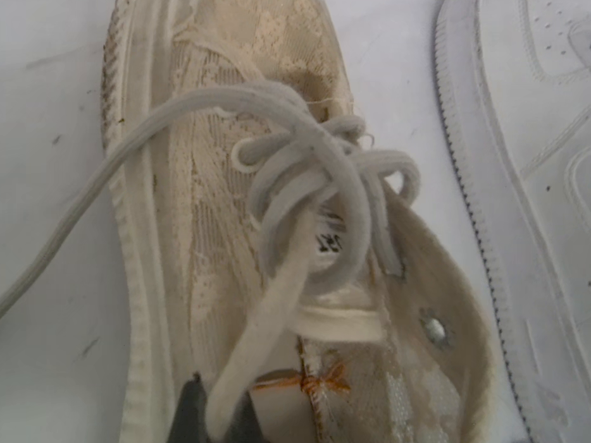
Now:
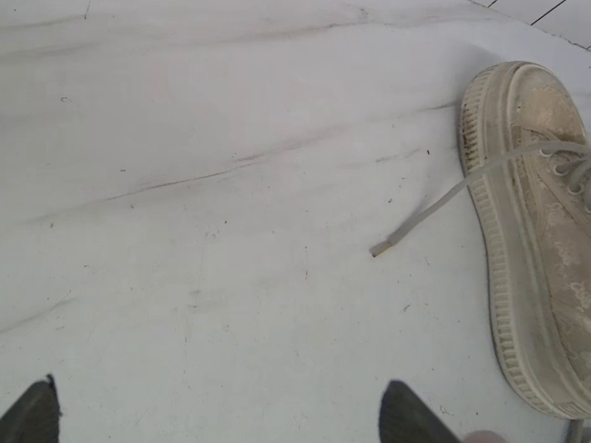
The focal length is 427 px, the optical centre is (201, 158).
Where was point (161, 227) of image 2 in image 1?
out of view
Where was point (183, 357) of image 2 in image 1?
out of view
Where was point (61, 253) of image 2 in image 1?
out of view
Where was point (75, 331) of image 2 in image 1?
out of view
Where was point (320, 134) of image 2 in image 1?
out of view
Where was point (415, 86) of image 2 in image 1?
out of view
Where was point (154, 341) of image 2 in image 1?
out of view
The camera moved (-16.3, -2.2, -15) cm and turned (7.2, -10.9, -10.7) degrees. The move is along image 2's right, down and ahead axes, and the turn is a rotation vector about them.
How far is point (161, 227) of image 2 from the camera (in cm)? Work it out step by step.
Match in image 1: out of view, so can't triangulate
Depth ≈ 26.2 cm
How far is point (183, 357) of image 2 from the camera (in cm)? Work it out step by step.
Match in image 1: out of view, so can't triangulate
Depth ≈ 24.1 cm
